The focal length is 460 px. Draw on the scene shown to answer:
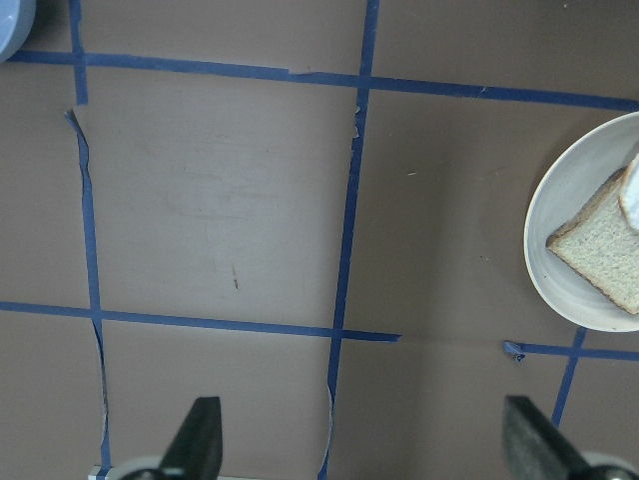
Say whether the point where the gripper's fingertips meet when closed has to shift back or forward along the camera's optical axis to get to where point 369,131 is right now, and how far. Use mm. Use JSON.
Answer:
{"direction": "forward", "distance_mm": 242}

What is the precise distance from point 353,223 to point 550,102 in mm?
196

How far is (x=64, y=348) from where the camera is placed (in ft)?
1.55

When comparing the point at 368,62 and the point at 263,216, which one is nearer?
the point at 368,62

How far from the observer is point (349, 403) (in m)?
0.49

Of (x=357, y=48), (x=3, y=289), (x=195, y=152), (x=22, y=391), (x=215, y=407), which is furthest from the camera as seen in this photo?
(x=22, y=391)

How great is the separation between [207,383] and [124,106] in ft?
0.92

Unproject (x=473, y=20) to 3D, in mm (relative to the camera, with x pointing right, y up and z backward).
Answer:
(123, 179, -374)

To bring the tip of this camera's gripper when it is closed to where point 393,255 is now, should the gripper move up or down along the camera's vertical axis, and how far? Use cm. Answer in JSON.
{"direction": "up", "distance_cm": 4.5}

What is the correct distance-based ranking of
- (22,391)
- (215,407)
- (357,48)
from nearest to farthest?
(215,407), (357,48), (22,391)

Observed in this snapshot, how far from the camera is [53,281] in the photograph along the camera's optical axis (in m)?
0.45

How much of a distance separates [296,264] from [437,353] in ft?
0.56

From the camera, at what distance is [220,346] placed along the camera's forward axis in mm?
468

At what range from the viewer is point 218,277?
0.45 metres

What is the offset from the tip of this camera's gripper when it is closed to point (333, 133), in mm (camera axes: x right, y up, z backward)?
(-2, 152, -243)

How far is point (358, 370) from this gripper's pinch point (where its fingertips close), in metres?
0.32

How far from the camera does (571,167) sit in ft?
1.30

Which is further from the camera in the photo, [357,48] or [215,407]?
[357,48]

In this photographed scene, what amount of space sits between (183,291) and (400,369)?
9.13 inches

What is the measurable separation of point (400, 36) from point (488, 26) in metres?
0.07

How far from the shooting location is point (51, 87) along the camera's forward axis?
39.4cm

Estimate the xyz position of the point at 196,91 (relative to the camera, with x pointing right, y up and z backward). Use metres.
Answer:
(-0.107, 0.128, -0.394)

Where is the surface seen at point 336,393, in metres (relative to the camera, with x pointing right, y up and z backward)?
(0.015, -0.158, -0.483)

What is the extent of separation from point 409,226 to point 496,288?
4.18 inches

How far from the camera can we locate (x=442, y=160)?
40.8cm

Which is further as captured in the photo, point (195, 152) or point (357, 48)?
point (195, 152)

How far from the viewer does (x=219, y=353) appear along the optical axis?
1.545 ft
